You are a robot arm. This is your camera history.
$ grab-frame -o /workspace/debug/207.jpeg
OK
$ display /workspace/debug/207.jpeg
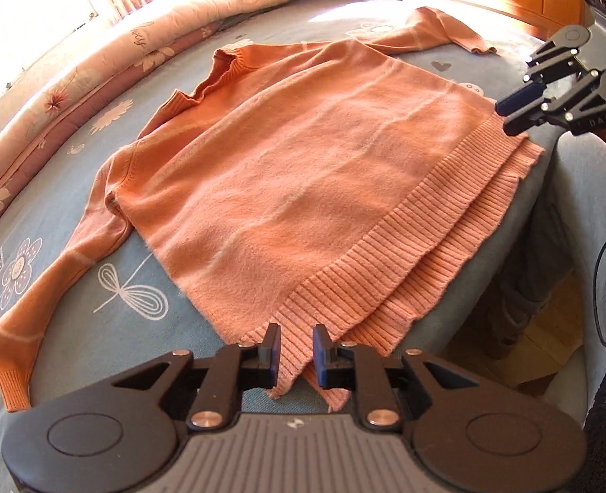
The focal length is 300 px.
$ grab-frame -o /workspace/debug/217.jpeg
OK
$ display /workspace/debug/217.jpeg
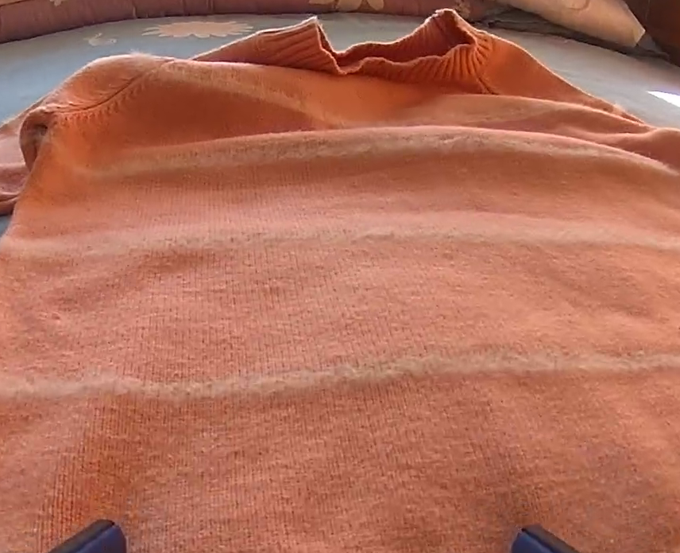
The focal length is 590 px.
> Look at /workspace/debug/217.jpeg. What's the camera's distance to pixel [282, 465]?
159 mm
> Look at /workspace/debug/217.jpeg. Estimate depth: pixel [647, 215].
321 mm
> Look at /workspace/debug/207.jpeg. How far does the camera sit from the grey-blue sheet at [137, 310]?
274 mm
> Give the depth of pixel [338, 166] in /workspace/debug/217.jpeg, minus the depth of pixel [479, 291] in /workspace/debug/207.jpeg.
93 mm
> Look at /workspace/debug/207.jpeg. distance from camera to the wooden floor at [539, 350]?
546 mm
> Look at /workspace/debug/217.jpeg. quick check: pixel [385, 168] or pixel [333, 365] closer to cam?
pixel [333, 365]
